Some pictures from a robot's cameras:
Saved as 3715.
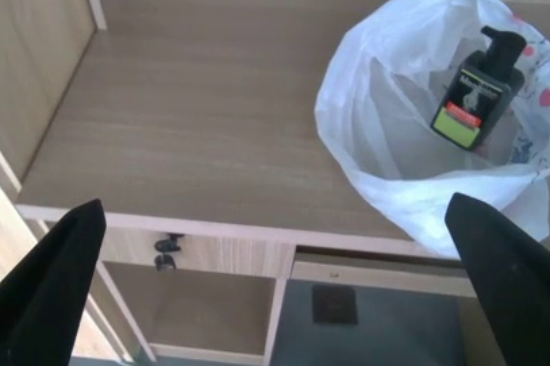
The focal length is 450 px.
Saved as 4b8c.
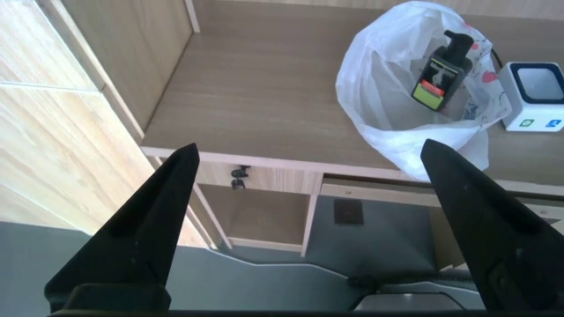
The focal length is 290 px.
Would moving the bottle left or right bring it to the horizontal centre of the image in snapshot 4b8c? left
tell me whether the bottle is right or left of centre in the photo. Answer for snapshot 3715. right
